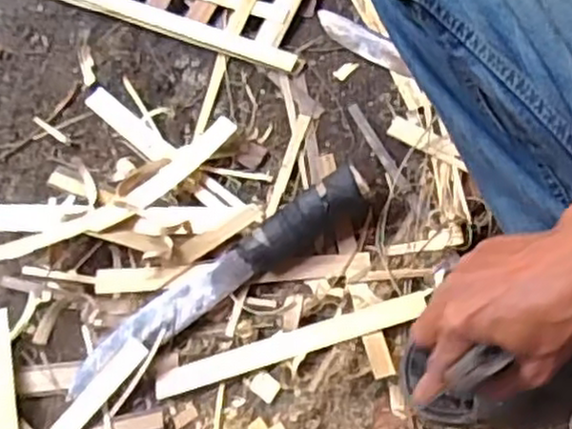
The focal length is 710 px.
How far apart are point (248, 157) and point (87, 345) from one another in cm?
22.1

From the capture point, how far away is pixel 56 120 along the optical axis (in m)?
0.777

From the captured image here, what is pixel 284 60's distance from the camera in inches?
29.41

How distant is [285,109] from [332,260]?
0.573 ft

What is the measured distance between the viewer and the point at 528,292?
1.304ft

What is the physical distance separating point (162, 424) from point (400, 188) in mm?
295

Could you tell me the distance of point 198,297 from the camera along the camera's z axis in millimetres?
674

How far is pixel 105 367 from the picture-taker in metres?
0.667

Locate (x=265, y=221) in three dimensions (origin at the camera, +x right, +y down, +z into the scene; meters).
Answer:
(-0.016, 0.004, 0.668)

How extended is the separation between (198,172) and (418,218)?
217 millimetres

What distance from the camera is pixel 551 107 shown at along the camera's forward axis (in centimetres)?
43.0

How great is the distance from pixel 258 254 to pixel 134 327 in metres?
0.127

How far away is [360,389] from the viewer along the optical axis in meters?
0.643

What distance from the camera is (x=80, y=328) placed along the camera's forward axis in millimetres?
688

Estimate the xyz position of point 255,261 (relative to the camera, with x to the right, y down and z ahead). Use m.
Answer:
(-0.023, 0.040, 0.661)

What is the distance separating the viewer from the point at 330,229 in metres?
0.664

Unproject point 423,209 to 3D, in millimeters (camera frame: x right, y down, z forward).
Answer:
(135, -6, 681)

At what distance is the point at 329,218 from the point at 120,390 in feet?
0.750
